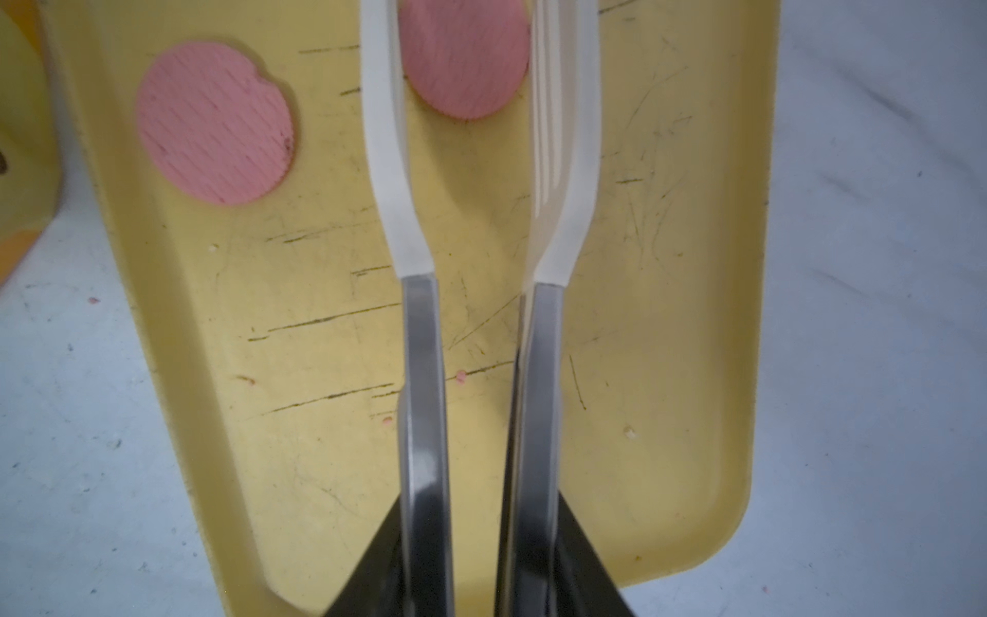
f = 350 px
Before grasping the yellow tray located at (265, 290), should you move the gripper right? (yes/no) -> No.
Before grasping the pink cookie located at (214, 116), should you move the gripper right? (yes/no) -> No.
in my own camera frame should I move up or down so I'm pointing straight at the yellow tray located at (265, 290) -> Up.
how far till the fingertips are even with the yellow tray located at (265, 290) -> About 46 mm.
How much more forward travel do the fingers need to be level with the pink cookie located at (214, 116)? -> About 56 mm.
